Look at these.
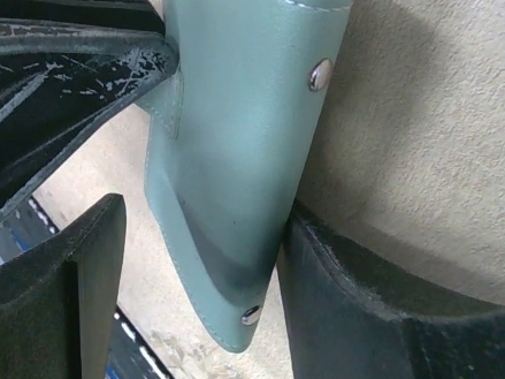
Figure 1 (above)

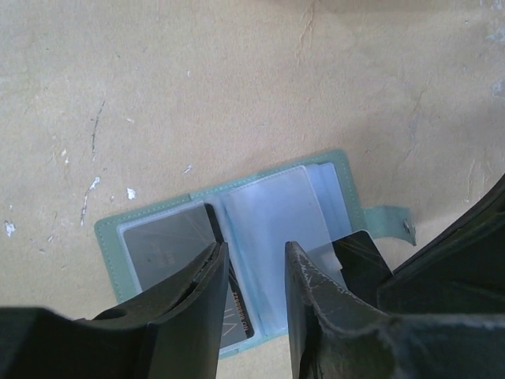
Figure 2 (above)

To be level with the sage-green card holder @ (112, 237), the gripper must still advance 1.4 in.
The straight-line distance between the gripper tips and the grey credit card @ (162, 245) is 3.3 in.
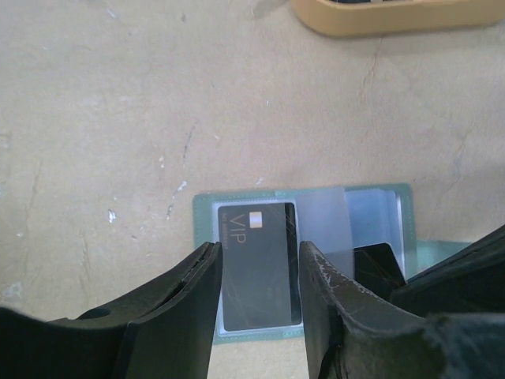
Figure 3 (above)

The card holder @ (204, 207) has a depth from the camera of 9.6 in.
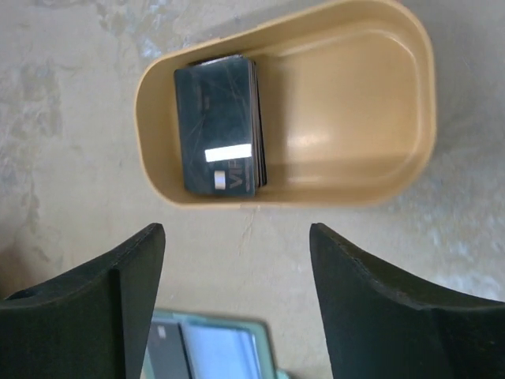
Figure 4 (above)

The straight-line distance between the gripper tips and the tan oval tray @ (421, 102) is 4.8 in.
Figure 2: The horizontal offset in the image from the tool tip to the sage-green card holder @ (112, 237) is 3.5 in to the left.
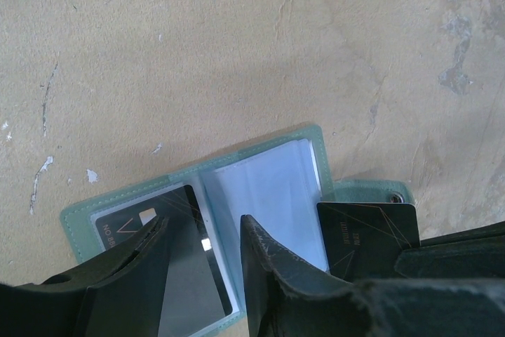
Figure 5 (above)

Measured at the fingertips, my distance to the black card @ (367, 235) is 3.8 in.
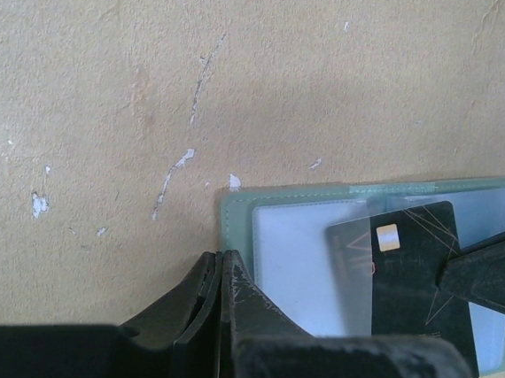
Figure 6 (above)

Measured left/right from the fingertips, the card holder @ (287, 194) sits 1.0 in to the right.
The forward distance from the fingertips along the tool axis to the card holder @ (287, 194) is 1.0 in.
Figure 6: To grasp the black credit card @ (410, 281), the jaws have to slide right.
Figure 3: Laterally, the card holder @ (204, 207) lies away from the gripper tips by 1.7 in to the left.
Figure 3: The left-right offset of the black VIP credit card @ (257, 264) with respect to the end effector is 0.2 in to the left.
